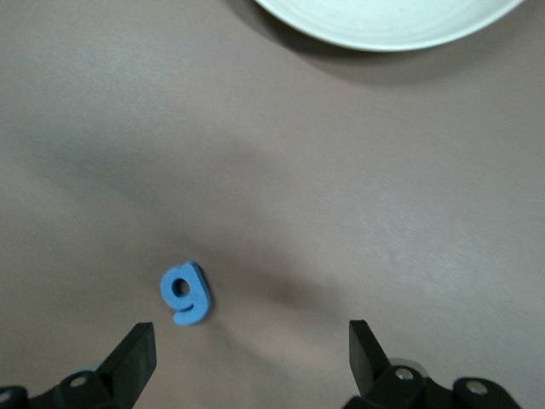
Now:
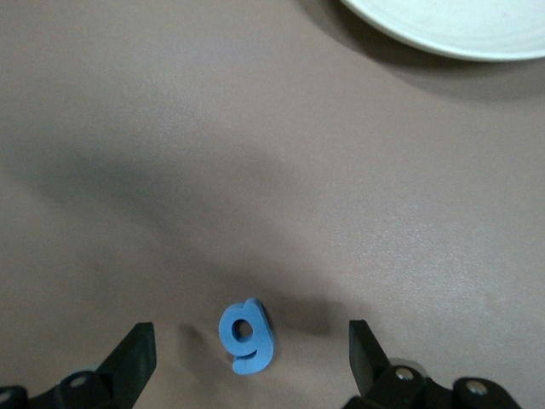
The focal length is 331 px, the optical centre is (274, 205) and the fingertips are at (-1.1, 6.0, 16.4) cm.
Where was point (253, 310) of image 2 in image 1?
[190, 271]
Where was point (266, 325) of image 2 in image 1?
[202, 283]
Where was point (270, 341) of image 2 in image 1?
[205, 296]
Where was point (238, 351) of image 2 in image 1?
[178, 305]
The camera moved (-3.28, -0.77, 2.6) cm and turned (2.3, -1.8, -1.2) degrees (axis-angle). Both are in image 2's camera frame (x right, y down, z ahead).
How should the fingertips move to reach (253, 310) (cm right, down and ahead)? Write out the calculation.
In image 1: (190, 271)
Lens distortion: small
Without the rotation = (190, 271) rotated by (-2.3, 1.8, 1.2) degrees = (199, 283)
Parallax in x = 199 − 253 = -54 px
Pixels from centre = 199 − 274 = -75 px
Depth = (focal length × move right − pixels from centre × move ahead) / parallax = (331 × (-3.28) − (-75) × 2.6) / (-54) = (-1085.68 − (-195)) / (-54) = -890.68 / (-54) = 16.5 cm
Right of the camera = (x − centre x) × depth / focal length = (253 − 274) × 16.5 / 331 = -1.0 cm
Down from the camera = (y − centre y) × depth / focal length = (310 − 205) × 16.5 / 331 = 5.2 cm
Offset = (right, down, depth) − fingertips = (-1.0, 5.2, 16.5) − (-1.1, 6.0, 16.4) = (0.1, -0.8, 0.1) cm
Is that point where the fingertips would close? yes
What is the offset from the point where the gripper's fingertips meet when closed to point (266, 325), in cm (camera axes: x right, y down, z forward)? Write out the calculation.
In image 1: (202, 283)
Lens distortion: small
Without the rotation = (202, 283) rotated by (-2.3, 1.8, 1.2) degrees = (210, 295)
Parallax in x = 210 − 266 = -56 px
Pixels from centre = 210 − 274 = -64 px
Depth = (focal length × move right − pixels from centre × move ahead) / parallax = (331 × (-3.28) − (-64) × 2.6) / (-56) = (-1085.68 − (-166.4)) / (-56) = -919.28 / (-56) = 16.4 cm
Right of the camera = (x − centre x) × depth / focal length = (266 − 274) × 16.4 / 331 = -0.4 cm
Down from the camera = (y − centre y) × depth / focal length = (325 − 205) × 16.4 / 331 = 5.9 cm
Offset = (right, down, depth) − fingertips = (-0.4, 5.9, 16.4) − (-1.1, 6.0, 16.4) = (0.7, -0.1, 0.0) cm
Is that point where the fingertips would close? yes
